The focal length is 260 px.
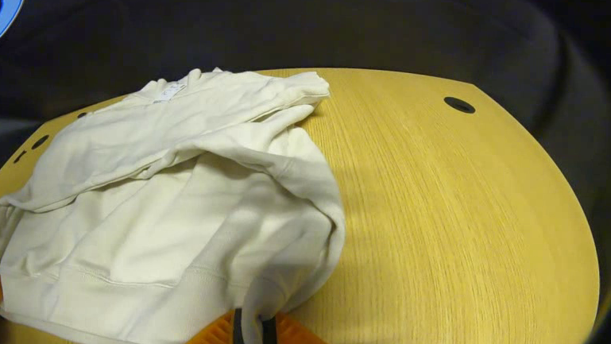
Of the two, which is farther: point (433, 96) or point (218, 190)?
point (433, 96)

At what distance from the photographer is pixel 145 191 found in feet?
0.607

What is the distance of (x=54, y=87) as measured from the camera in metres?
0.338

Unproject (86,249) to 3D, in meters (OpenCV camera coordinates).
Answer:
(-0.163, 0.062, 0.131)

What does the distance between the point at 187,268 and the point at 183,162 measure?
118 millimetres

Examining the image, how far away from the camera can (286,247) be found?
0.160 m

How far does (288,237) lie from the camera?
0.546 feet

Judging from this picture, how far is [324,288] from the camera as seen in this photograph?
15.5 centimetres

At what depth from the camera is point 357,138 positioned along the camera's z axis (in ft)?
0.955

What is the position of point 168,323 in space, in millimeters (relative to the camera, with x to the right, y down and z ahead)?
(-75, 97, 105)

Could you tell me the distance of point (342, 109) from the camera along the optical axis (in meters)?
0.347

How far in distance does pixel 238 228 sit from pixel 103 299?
0.379 ft

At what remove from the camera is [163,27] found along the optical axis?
323 millimetres

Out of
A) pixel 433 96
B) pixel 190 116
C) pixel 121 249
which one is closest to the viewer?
pixel 121 249

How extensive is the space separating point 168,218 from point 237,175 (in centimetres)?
6.9

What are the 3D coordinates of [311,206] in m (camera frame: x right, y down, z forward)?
(0.005, 0.028, 0.188)

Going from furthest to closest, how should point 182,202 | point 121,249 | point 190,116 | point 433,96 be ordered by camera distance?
point 433,96
point 190,116
point 182,202
point 121,249

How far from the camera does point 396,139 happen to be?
29.4 centimetres

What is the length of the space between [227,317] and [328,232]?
0.092m

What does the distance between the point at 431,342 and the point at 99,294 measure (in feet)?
0.773

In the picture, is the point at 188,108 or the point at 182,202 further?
the point at 188,108

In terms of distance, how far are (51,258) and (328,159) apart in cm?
29.4

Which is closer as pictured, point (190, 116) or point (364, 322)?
point (364, 322)
